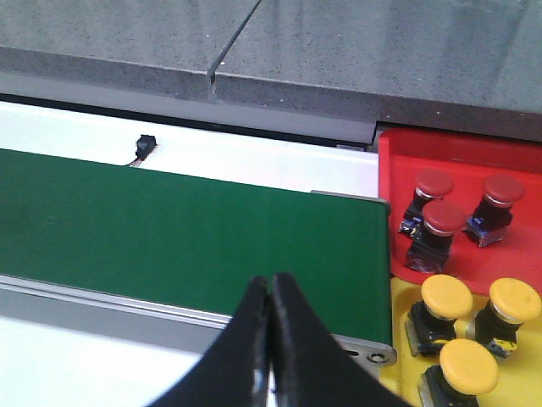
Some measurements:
I'm wondering how far the yellow tray located at column 518, row 389 is from the yellow button located at column 467, row 364. Tell me briefly.
Close to 10.4 centimeters.
I'm wondering how far the red tray located at column 407, row 150 is from the red button located at column 434, row 182. Tell me briefly.
Close to 15.8 centimeters.
5.2 centimeters of clearance, enough for the red button located at column 434, row 182? Return a boolean.
True
Which has the larger depth value, the yellow button located at column 467, row 364 or the yellow tray located at column 518, row 389? Tell me briefly.
The yellow tray is further away.
